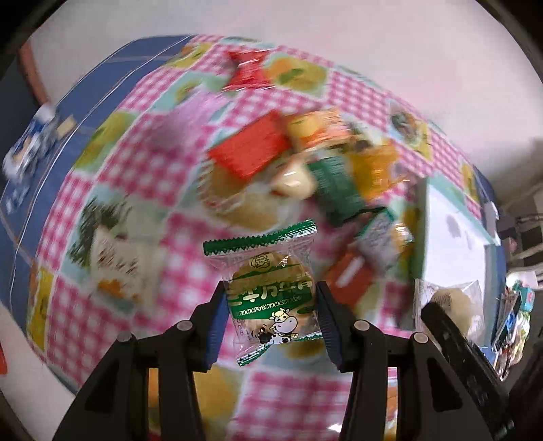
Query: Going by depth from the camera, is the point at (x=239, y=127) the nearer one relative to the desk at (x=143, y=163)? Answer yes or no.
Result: no
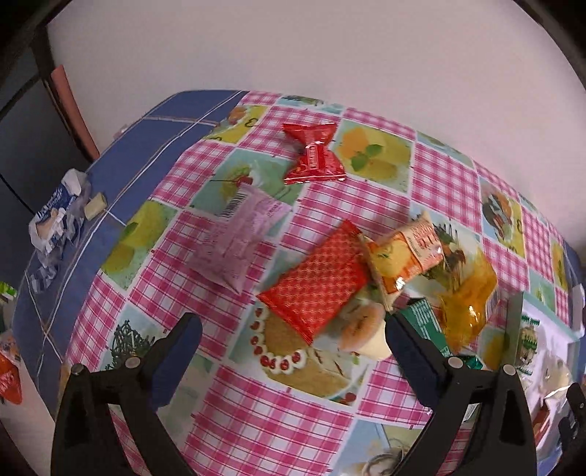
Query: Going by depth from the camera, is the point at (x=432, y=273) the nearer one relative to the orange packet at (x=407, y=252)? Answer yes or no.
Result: no
